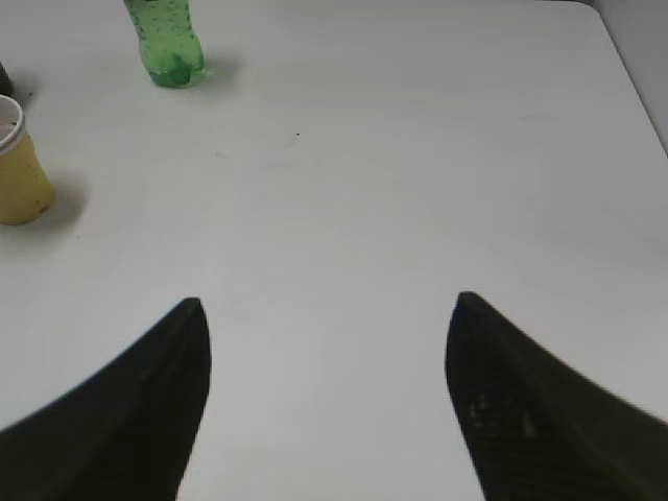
<question>distance the surface at (96, 93) and the surface at (70, 25)
Options: 6.0 cm | 9.0 cm | 13.5 cm</question>
<answer>13.5 cm</answer>
<question>Which is closer: the surface at (548, 52), the surface at (269, 394)?
Options: the surface at (548, 52) | the surface at (269, 394)</question>
<answer>the surface at (269, 394)</answer>
<question>Is the surface at (96, 93) farther from the camera than the surface at (307, 308), or is it the other way around?
Options: the surface at (307, 308) | the surface at (96, 93)</question>
<answer>the surface at (96, 93)</answer>
<question>Is the distance from the camera to the surface at (70, 25) greater than the distance to the surface at (43, 100)?
Options: No | Yes</question>
<answer>Yes</answer>
<question>Estimate depth: the surface at (81, 266).
Options: 18.9 cm | 39.2 cm | 13.2 cm | 27.2 cm</question>
<answer>39.2 cm</answer>
<question>The surface at (81, 266) from the surface at (307, 308), distance?
Options: 9.6 cm | 32.3 cm | 17.6 cm</question>
<answer>17.6 cm</answer>
